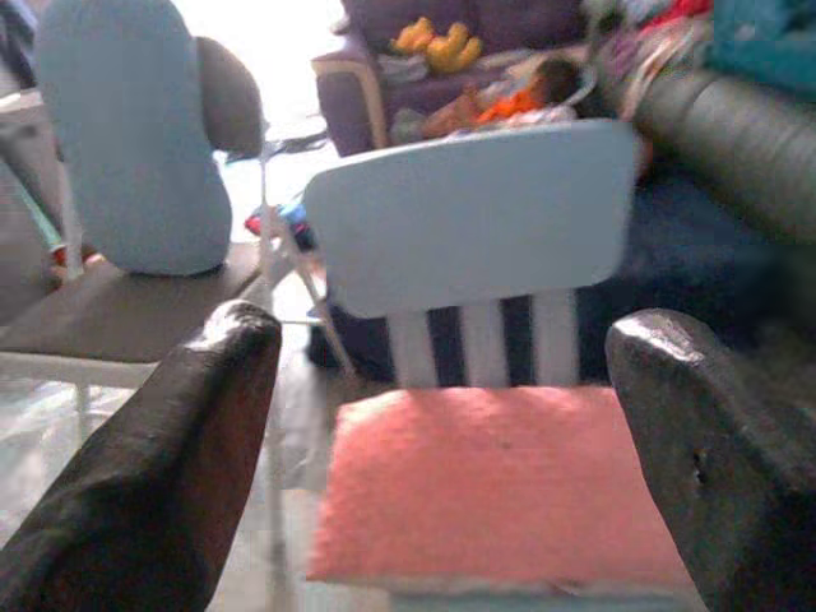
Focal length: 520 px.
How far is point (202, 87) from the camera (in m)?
0.81
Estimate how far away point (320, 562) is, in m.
0.51
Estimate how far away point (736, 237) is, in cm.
102.0
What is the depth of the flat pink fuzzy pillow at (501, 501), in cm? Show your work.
Real size ≈ 21.1 cm
Edges: (500, 584), (504, 390)
Apparent size = √((504 - 500)² + (584 - 390)²) = 194 px
Distance from the camera = focal length · real size / apparent size = 520 · 21.1 / 194 = 56.6 cm
